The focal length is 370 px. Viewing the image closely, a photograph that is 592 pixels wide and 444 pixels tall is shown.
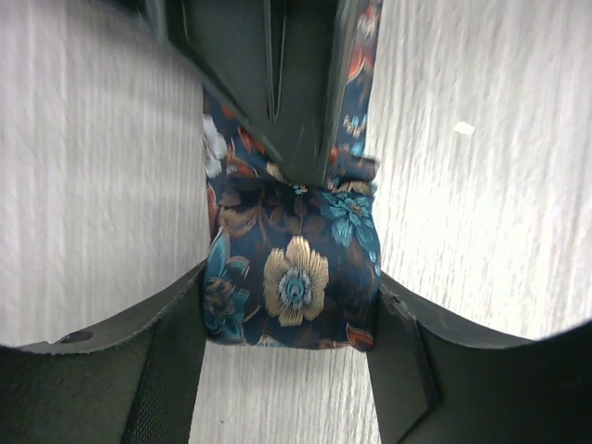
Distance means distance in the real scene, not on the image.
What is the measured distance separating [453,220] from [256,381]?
0.418 ft

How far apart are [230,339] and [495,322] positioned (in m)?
0.142

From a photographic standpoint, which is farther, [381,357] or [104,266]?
[104,266]

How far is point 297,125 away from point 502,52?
123mm

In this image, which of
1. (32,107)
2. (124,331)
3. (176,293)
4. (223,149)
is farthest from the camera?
(32,107)

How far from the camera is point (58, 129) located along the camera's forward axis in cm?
16.7

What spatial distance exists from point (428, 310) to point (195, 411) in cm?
14.3

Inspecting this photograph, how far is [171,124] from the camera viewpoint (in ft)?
0.555

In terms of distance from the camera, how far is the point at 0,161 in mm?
167

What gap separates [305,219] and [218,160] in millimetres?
43

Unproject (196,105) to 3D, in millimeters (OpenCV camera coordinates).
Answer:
(-46, -54, 169)

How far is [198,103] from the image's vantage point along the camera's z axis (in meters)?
0.168

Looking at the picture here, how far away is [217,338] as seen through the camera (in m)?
0.124

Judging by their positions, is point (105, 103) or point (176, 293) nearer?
point (176, 293)

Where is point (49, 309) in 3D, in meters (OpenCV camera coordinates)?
(-0.119, 0.042, 0.174)

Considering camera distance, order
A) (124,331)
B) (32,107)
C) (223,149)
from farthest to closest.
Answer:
1. (32,107)
2. (223,149)
3. (124,331)

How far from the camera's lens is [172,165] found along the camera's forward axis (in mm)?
171

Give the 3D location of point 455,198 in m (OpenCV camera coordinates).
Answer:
(0.079, -0.012, 0.180)

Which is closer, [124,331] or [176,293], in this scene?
[124,331]

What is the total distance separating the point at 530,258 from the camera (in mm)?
185

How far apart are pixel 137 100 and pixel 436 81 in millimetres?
141

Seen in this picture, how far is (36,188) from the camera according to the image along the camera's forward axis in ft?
0.553

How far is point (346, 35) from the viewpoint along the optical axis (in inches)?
3.97
